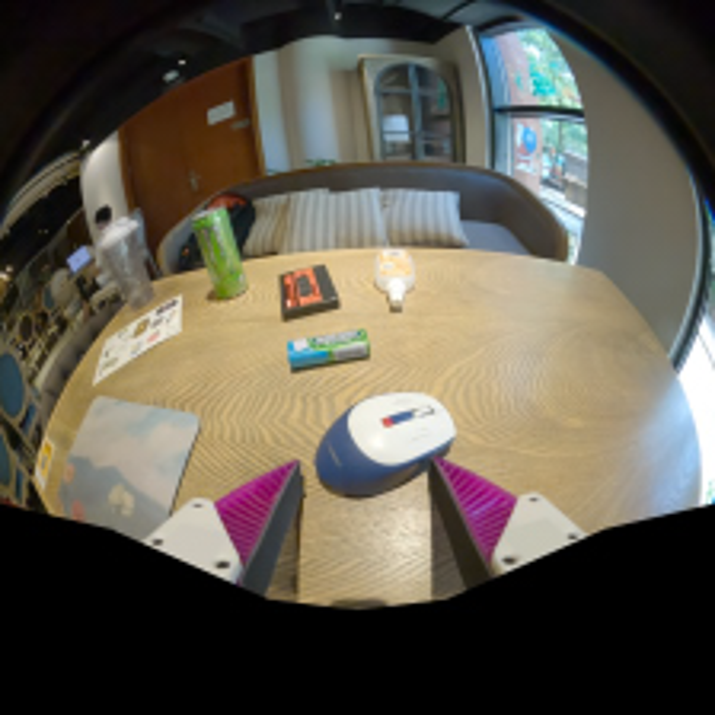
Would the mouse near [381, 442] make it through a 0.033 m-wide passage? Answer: no
